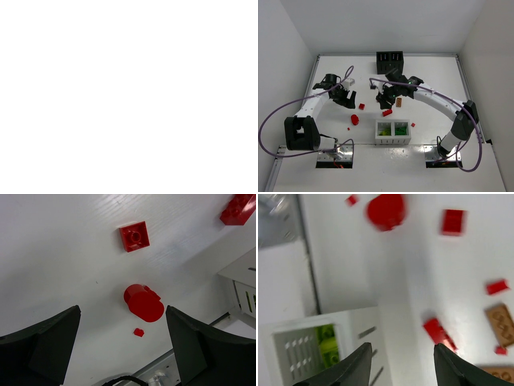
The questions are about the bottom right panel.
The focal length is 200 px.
How far in front of the tool tip does the red square brick located at (452, 221) sit along the gripper's axis, ignoring sideways offset, in m? Round it. 0.21
Lateral offset, tool tip to the long red brick located at (438, 333), in m? Round it. Positive means left. -0.05
If the jaws kept going straight ahead, would they pass within 0.034 metres of the red square brick located at (452, 221)? True or false? false
Distance from the end of the fingers to the orange-brown brick located at (502, 325), please. Measure in m. Round it. 0.22
How far forward is the long red brick located at (438, 333), measured from the fingertips along where the gripper points, in m? Round it. 0.09
